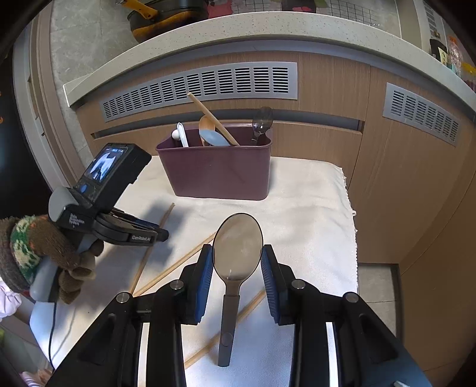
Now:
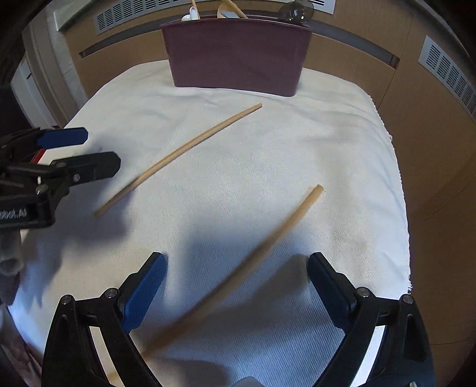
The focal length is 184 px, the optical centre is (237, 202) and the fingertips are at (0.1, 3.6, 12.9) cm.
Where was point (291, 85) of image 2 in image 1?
[262, 190]
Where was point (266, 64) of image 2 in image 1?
[240, 179]
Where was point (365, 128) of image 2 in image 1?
[323, 220]
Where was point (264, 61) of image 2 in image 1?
[238, 176]
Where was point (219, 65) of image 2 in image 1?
[205, 181]
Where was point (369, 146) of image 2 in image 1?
[323, 239]
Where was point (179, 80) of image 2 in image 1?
[178, 191]
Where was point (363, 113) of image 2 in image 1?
[324, 202]
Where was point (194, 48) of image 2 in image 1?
[185, 169]
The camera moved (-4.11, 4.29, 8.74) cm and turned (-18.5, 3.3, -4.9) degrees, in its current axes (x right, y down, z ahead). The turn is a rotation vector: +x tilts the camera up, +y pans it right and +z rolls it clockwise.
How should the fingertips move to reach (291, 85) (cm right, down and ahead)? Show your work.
Match in image 1: (262, 190)
Lens distortion: too large to triangulate
Depth: about 19.6 cm
Right of the camera: about 7.1 cm
Down from the camera: about -15.2 cm
From the fingertips = (right, down, depth) - fingertips = (7.1, -15.2, 19.6) - (0.1, 3.6, 12.9) = (7.0, -18.8, 6.7) cm
Is that point where the fingertips would close? no
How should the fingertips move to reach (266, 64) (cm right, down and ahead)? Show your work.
Match in image 1: (240, 179)
Lens distortion: too large to triangulate
Depth: about 17.6 cm
Right of the camera: about 3.6 cm
Down from the camera: about -16.8 cm
From the fingertips = (right, down, depth) - fingertips = (3.6, -16.8, 17.6) - (0.1, 3.6, 12.9) = (3.5, -20.4, 4.7) cm
Is that point where the fingertips would close? no
